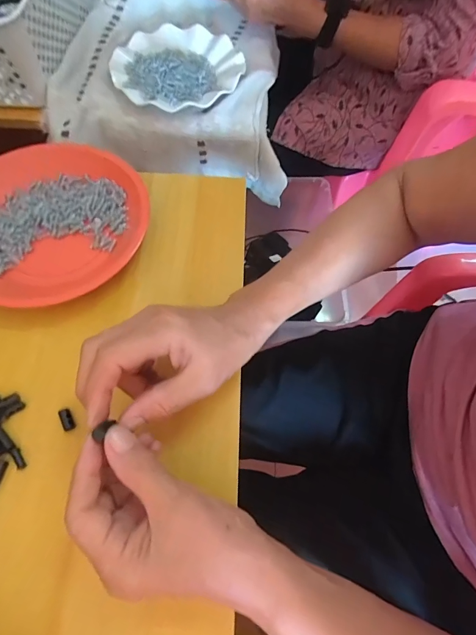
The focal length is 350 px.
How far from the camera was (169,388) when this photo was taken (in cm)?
23.5

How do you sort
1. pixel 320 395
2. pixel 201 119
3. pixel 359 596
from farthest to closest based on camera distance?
pixel 201 119
pixel 320 395
pixel 359 596

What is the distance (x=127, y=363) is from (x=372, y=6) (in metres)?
0.665

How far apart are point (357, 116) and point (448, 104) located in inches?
5.33

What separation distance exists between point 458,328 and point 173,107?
44.8 cm

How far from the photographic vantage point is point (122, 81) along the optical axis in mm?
492

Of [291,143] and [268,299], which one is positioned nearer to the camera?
[268,299]

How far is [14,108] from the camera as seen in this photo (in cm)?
48.5

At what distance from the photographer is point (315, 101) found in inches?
24.04

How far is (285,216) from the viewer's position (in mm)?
725

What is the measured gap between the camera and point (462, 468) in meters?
0.300

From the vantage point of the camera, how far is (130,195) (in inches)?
14.49

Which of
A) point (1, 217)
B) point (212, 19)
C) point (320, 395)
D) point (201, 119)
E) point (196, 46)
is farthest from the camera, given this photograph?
point (212, 19)

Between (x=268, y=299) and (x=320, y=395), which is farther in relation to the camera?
(x=320, y=395)

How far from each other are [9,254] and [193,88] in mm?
335

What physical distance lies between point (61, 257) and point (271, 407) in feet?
0.948

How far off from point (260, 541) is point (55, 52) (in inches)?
25.29

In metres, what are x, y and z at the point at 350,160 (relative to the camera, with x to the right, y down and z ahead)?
(0.210, -0.292, 0.647)

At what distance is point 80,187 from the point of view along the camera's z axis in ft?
1.239

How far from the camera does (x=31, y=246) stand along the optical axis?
0.349m

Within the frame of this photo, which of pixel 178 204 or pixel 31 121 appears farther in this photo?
pixel 31 121

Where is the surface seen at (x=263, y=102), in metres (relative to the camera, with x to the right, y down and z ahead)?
(0.037, -0.309, 0.501)

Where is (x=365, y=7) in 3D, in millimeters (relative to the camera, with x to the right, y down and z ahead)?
(199, -484, 542)
